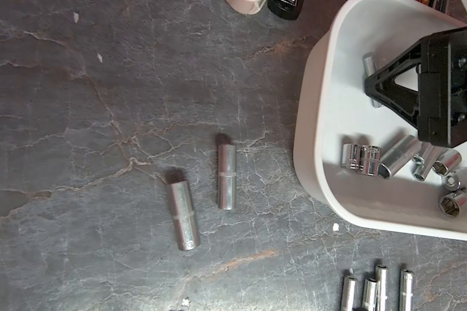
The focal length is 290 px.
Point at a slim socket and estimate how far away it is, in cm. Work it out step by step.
Pixel: (179, 192)
Edges: (176, 182), (190, 249)
Size in the image = sqrt((190 - 176)**2 + (249 - 182)**2) = 68 px
True size ~ 4.8 cm
Depth = focal length * true size / size in the image = 290 * 4.8 / 68 = 20.5 cm
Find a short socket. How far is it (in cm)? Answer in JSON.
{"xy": [453, 203], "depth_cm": 30.6}
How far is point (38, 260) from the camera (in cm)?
19.5
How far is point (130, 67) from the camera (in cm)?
21.5
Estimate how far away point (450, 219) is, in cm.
30.5
